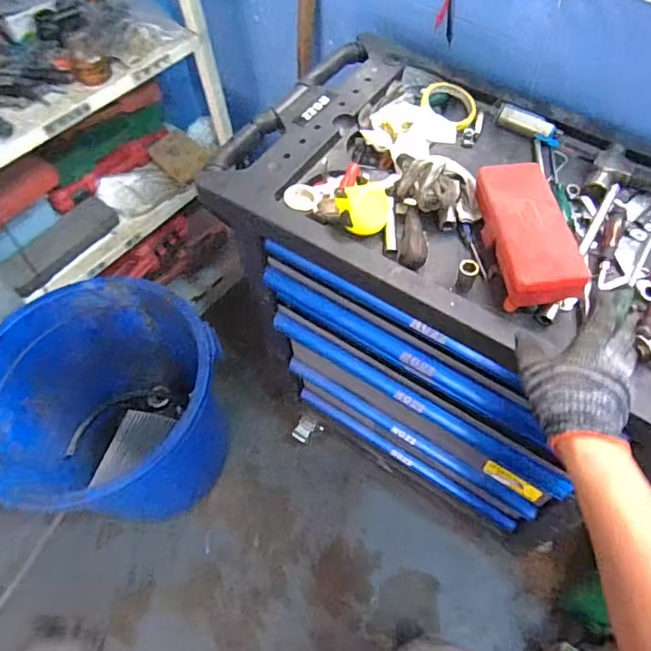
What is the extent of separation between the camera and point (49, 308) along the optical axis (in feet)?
4.22

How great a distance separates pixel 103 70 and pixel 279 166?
57.0 cm

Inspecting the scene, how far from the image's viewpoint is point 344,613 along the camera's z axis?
1.39 metres

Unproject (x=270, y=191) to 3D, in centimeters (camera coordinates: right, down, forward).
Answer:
(-7.7, -19.6, 77.3)

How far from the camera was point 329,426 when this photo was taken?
1556 mm

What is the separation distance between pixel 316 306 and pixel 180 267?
2.925 ft

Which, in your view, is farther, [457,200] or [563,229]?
[457,200]

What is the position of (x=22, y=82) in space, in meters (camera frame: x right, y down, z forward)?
(-0.598, -0.487, 1.086)

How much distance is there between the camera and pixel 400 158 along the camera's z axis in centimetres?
78.6

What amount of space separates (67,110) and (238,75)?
55.3 cm

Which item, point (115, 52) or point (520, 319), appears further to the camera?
point (115, 52)

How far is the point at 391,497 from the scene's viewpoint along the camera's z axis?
146.7 cm

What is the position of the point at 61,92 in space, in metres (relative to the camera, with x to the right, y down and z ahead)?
(-0.525, -0.471, 1.087)

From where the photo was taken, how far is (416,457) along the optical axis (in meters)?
1.24

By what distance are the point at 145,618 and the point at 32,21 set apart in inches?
55.69

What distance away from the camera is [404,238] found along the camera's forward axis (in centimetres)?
71.0

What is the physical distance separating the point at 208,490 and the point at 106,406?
36.0cm

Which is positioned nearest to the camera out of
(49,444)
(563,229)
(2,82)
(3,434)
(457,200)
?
(563,229)

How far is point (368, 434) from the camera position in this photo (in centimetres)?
130.0

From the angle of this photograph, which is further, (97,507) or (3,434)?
(97,507)

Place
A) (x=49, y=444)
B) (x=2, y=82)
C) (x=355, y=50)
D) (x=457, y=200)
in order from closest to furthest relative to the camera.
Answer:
(x=457, y=200)
(x=355, y=50)
(x=2, y=82)
(x=49, y=444)

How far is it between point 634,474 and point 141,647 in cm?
139.7

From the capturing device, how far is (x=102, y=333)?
143.5 centimetres
